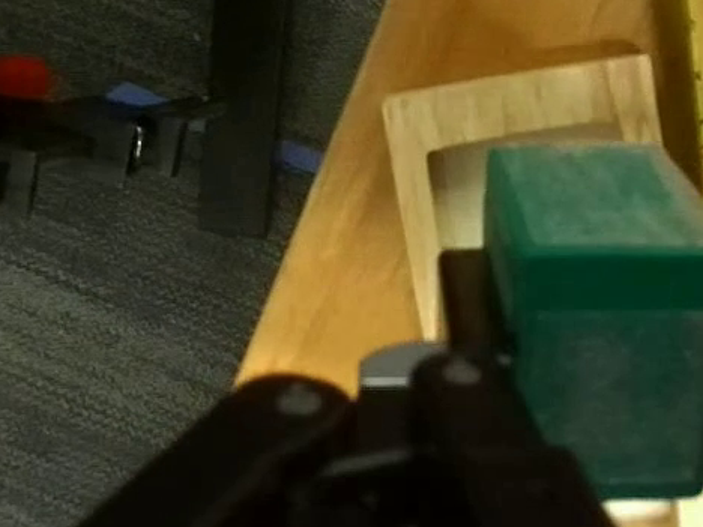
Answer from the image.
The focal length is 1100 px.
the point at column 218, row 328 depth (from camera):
1213 mm
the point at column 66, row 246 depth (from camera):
1216 mm
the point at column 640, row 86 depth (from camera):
213 mm
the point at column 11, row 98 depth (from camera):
400 mm
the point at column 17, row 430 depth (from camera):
1280 mm
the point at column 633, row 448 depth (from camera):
148 mm
